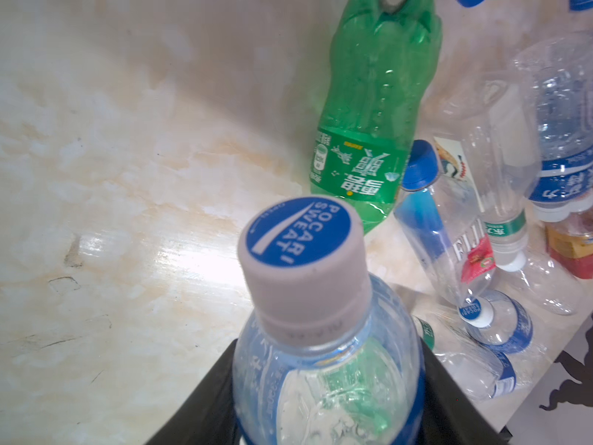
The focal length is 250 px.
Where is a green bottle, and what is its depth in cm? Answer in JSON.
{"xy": [387, 39], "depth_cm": 12.6}
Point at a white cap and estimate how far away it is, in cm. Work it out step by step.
Position in the image: (476, 312)
Edge pixels: (466, 322), (491, 304)
Span in the image = sqrt((491 - 466)**2 + (322 - 304)**2) = 31 px
True span ~ 3.2 cm
Distance = focal length * true span / span in the image = 250 * 3.2 / 31 = 25.8 cm
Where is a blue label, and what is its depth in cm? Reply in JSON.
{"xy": [570, 175], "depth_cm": 21.1}
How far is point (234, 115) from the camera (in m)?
0.158
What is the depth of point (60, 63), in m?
0.123
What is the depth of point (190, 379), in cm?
21.8
